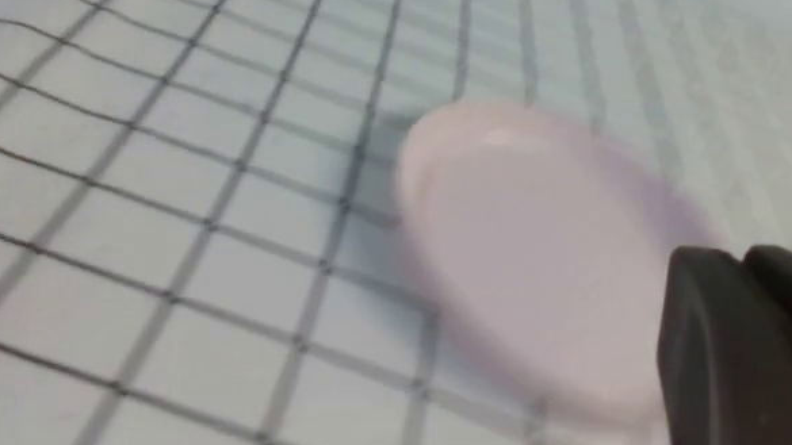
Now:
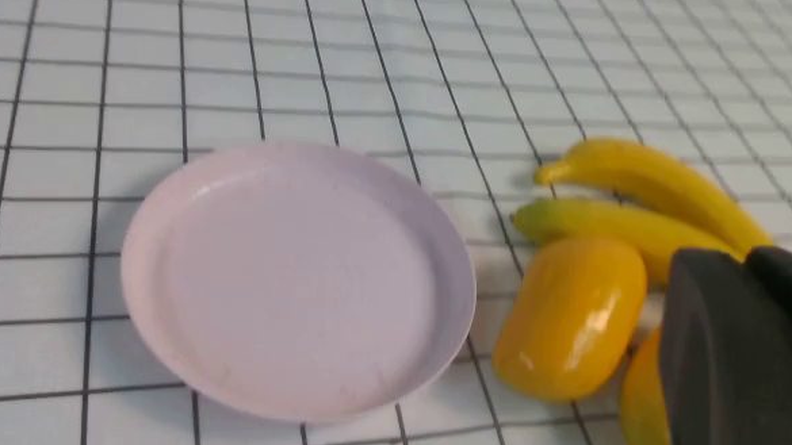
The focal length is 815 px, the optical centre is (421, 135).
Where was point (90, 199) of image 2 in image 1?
[364, 106]
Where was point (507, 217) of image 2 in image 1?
hidden
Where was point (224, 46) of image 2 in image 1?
[497, 40]
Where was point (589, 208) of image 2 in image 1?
out of view
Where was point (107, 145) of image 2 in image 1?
[385, 73]
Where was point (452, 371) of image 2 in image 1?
hidden
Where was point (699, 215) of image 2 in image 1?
out of view
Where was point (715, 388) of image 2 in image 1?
on the gripper
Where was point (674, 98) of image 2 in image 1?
out of view
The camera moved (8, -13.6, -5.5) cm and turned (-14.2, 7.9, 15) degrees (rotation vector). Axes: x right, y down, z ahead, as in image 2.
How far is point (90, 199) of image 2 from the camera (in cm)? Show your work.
Same point in image 1: (364, 106)
Lens distortion: small
Corrected for the turn = (364, 106) rotated by (14.2, -7.9, -15) degrees = (212, -71)
Parallax in y = -71 - 199 = -270 px
Pixels from centre = -71 - 135 = -206 px
Depth = (focal length * move down - pixels from centre * move ahead) / parallax = (815 * (-13.6) - (-206) * (-5.5)) / (-270) = (-11084 - 1133) / (-270) = -12217 / (-270) = 45.2 cm
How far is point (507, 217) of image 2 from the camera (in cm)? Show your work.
Same point in image 1: hidden, so can't triangulate
Depth ~ 51.5 cm
